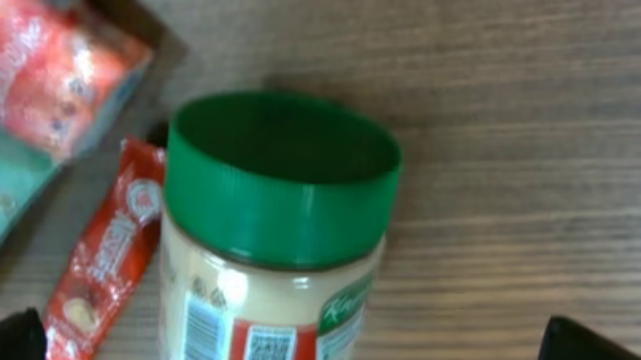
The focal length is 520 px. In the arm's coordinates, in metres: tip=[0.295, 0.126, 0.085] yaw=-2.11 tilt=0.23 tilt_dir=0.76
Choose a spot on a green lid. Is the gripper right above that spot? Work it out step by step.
Green lid: at (284, 165)
Where the gripper would land: (321, 248)
Gap right in the picture ~ -0.011 m
Gap up in the picture ~ 0.018 m
Picture right, in the arm's axes = (cos(yaw), sin(yaw)) = (cos(-2.11), sin(-2.11)) = (-0.513, -0.858)
Picture up, in the arm's axes = (-sin(yaw), cos(yaw)) = (0.858, -0.513)
Move = gap right * picture right + gap up * picture up = -0.011 * (-0.513, -0.858) + 0.018 * (0.858, -0.513) = (0.021, 0.000) m
Target = tip + move = (0.295, 0.126) + (0.021, 0.000) = (0.316, 0.126) m
Length of the move = sqrt(0.021**2 + 0.000**2) = 0.021 m
Lined up (within 0.02 m)? 0.021 >= 0.02, so no
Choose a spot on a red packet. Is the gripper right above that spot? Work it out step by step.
Red packet: at (118, 241)
Where the gripper would land: (321, 248)
Gap right in the picture ~ -0.090 m
Gap up in the picture ~ -0.041 m
Picture right, in the arm's axes = (cos(yaw), sin(yaw)) = (cos(-2.11), sin(-2.11)) = (-0.513, -0.858)
Picture up, in the arm's axes = (-sin(yaw), cos(yaw)) = (0.858, -0.513)
Move = gap right * picture right + gap up * picture up = -0.090 * (-0.513, -0.858) + (-0.041) * (0.858, -0.513) = (0.011, 0.098) m
Target = tip + move = (0.295, 0.126) + (0.011, 0.098) = (0.306, 0.224) m
Length of the move = sqrt(0.011**2 + 0.098**2) = 0.099 m
Lined up (within 0.02 m)? 0.099 >= 0.02, so no
